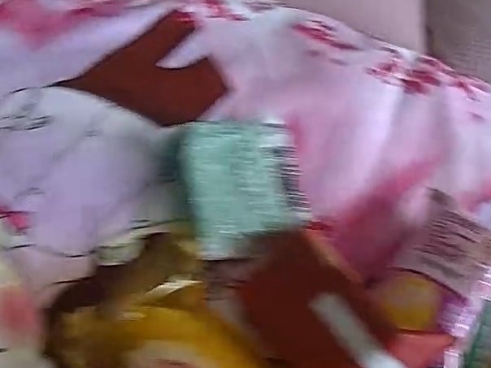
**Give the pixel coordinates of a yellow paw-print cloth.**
I can't tell, because I don't see any yellow paw-print cloth.

**Check whether the camera can see a pale green packet. Write 1 for yes and 0 for no.**
1

**Find a red packet and give the pixel.**
(316, 313)

